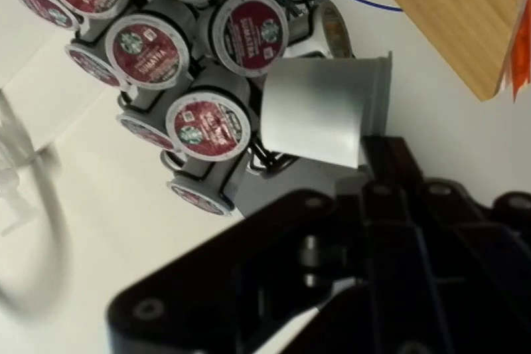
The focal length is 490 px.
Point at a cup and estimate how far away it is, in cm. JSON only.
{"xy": [325, 97], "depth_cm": 17.3}
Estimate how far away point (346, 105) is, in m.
0.170
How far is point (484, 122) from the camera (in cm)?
97.6
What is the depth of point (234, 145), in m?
0.292
